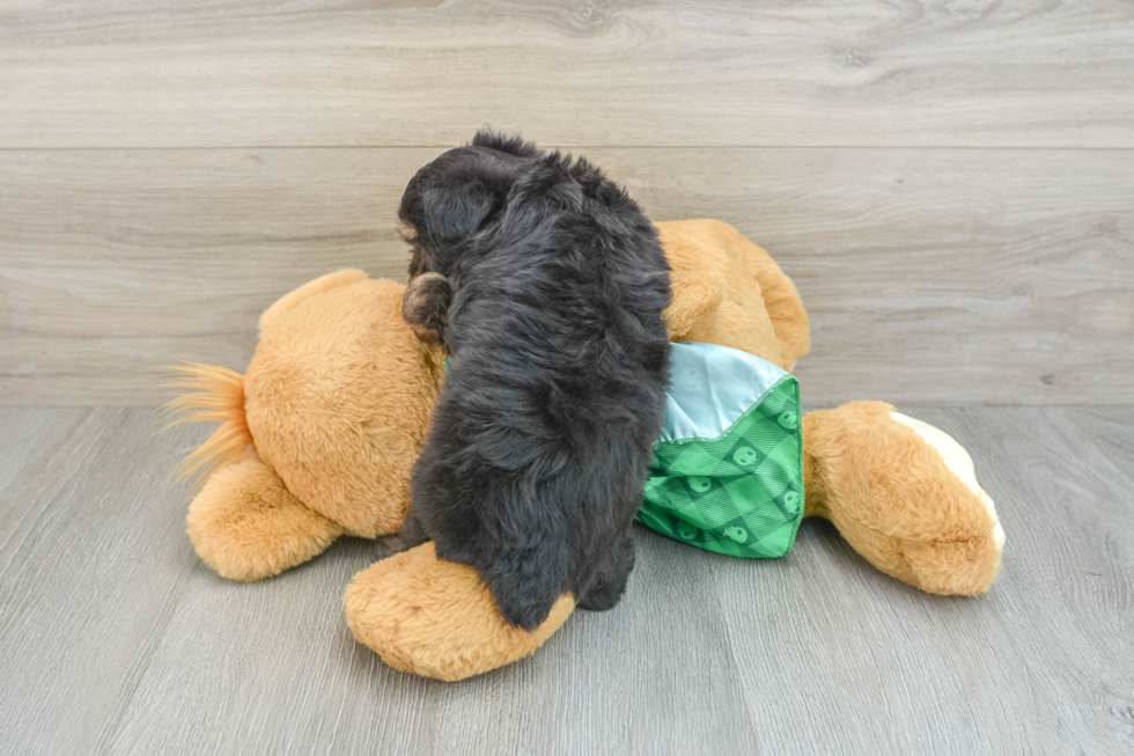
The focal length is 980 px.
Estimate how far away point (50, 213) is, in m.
0.704
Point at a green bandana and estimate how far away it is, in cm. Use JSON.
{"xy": [727, 453], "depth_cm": 56.3}
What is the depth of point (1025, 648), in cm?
53.3
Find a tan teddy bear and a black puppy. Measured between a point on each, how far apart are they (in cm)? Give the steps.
Tan teddy bear: pixel (378, 417), depth: about 55.3 cm
Black puppy: pixel (534, 371), depth: about 46.7 cm
Offset across the image: about 9.4 cm
Depth offset = 55.3 - 46.7 = 8.6 cm
Straight-line distance = sqrt(offset across the image^2 + depth offset^2) = sqrt(9.4^2 + 8.6^2) = 12.7 cm
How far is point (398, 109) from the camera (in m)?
0.667
